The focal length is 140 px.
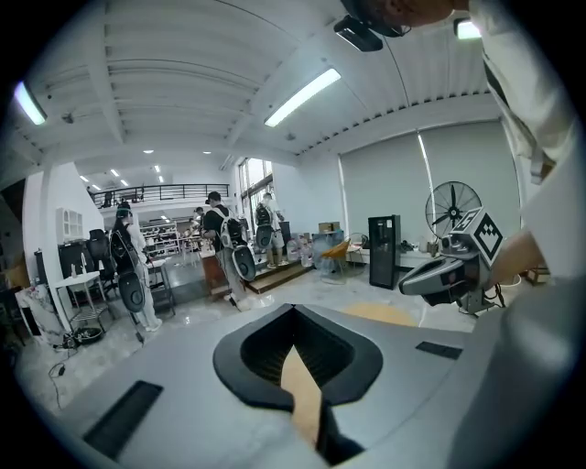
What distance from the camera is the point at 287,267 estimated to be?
2993 millimetres

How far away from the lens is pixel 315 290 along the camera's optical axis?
2130 mm

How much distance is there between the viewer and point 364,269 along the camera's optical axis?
103.96 inches

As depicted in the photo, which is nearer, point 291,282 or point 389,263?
point 389,263

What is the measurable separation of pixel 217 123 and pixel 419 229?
404.4 centimetres

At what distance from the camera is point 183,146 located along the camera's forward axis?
1.826 m

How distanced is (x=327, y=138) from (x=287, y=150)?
1.053 meters

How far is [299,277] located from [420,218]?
258.7 cm

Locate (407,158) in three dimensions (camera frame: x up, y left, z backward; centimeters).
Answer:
(138.9, -214.7, -196.5)

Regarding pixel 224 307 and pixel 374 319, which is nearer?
pixel 374 319

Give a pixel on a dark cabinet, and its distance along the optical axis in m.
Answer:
(385, 251), 1.778 m

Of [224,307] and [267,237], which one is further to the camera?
[267,237]

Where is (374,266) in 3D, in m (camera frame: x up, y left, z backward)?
(-0.532, -1.268, -1.937)

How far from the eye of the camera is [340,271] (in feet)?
9.128

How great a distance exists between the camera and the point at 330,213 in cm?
328.9

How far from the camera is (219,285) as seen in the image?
7.190ft

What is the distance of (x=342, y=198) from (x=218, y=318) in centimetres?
324.3

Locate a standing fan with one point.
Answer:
(451,210)

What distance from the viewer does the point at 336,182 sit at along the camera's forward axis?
3.039 m
